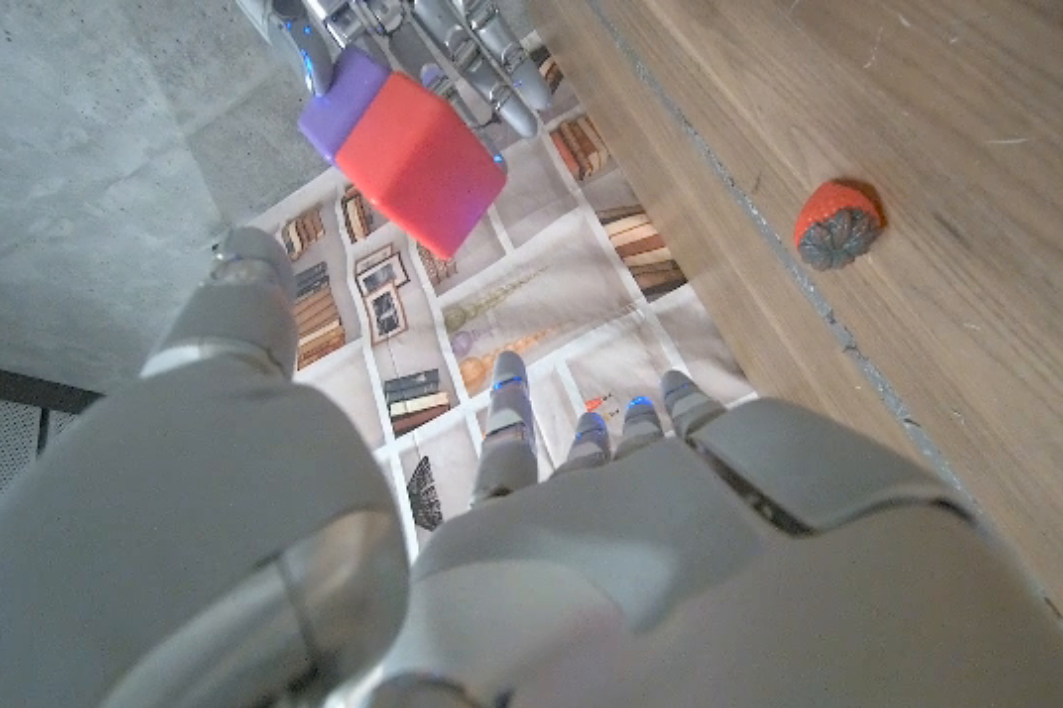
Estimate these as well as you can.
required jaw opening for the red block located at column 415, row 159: 5.4 cm
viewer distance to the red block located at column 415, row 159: 14.9 cm
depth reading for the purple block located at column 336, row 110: 17.5 cm
